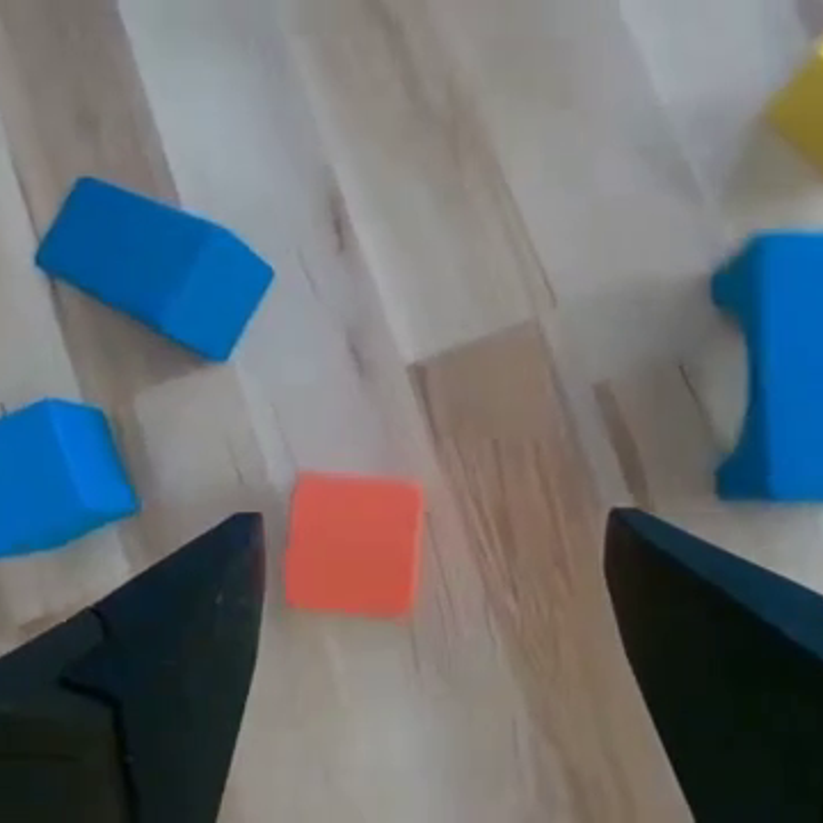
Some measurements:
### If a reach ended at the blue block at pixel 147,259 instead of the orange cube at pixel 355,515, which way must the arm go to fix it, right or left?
right

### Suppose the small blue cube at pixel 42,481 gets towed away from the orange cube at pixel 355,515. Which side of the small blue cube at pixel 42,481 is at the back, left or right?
right

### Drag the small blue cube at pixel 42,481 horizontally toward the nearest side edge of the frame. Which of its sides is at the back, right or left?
right

